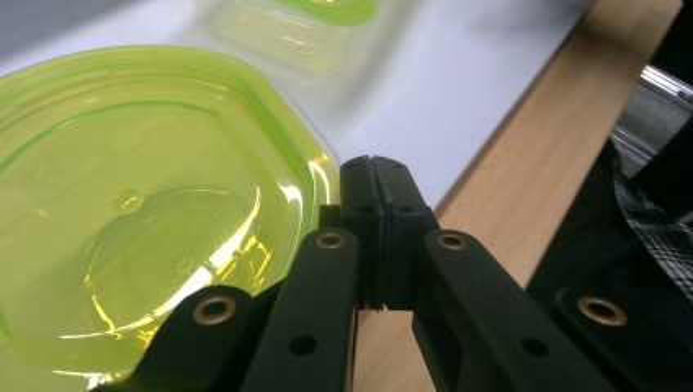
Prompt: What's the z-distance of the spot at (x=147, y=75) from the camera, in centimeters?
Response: 17.4 cm

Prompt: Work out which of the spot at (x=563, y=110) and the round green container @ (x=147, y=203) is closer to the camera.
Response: the round green container @ (x=147, y=203)

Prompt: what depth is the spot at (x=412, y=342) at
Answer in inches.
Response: 5.8 in

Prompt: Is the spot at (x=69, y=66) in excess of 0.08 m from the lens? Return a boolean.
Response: true

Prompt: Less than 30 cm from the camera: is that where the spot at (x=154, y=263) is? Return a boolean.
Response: true

